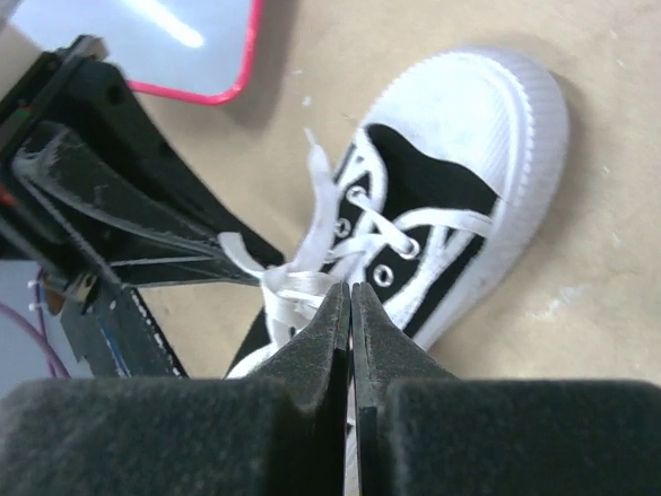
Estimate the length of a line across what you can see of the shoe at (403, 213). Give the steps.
Actual size ≈ 18.5 cm
Endpoints: (230, 370), (553, 78)
Size in pixels = √((553 - 230)² + (370 - 78)²) = 435 px
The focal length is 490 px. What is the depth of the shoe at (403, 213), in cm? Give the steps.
Depth = focal length × actual size / size in pixels = 490 × 18.5 / 435 = 20.8 cm
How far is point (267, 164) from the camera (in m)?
0.32
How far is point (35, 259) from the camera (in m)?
0.21
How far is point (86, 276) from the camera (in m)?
0.23
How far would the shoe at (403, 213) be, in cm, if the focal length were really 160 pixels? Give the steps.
Depth = focal length × actual size / size in pixels = 160 × 18.5 / 435 = 6.8 cm
